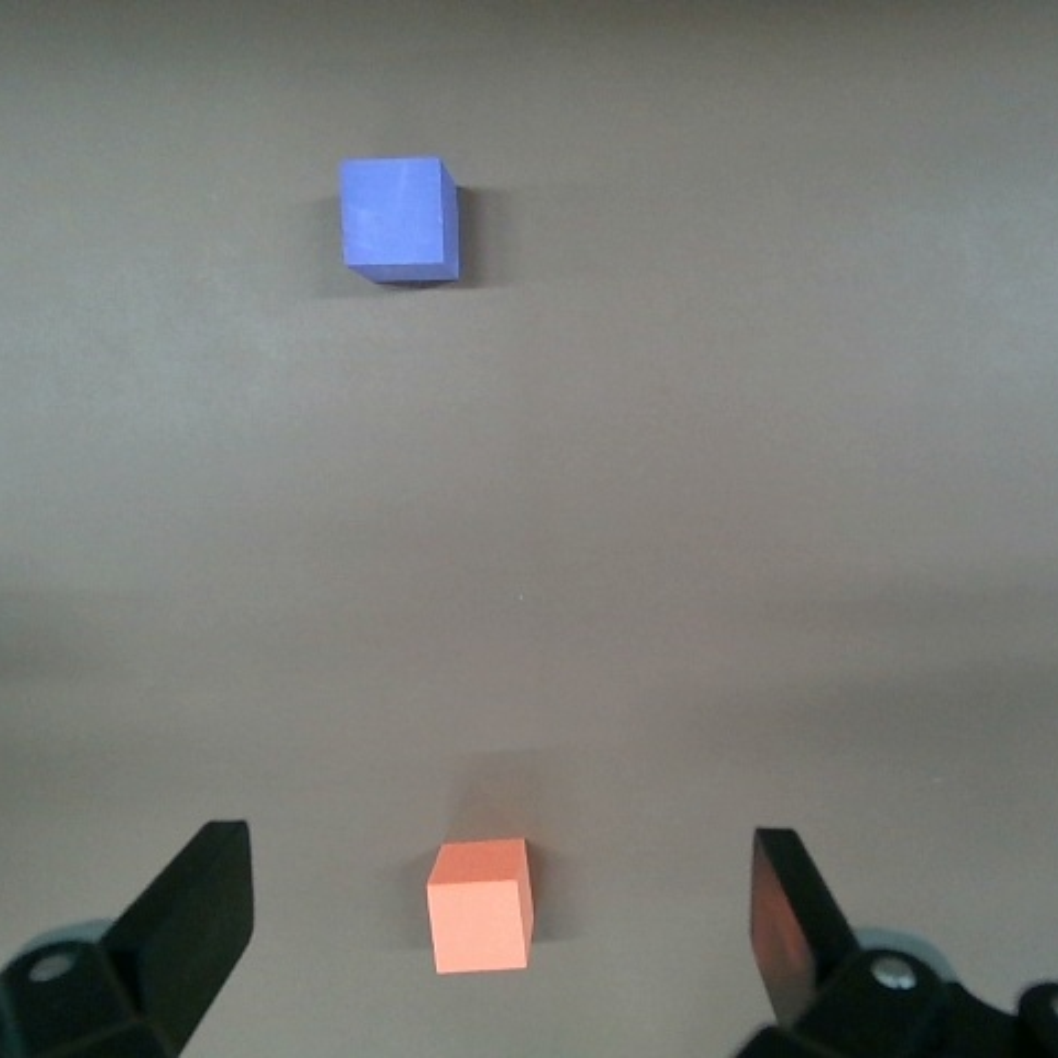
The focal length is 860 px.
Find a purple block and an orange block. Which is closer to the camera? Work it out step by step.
Purple block: at (400, 214), depth ≈ 49.4 cm
Orange block: at (479, 904), depth ≈ 55.0 cm
Comparison: 49.4 < 55.0
Answer: purple block
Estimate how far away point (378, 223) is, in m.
0.495
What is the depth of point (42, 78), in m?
0.547
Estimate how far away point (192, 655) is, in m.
0.596
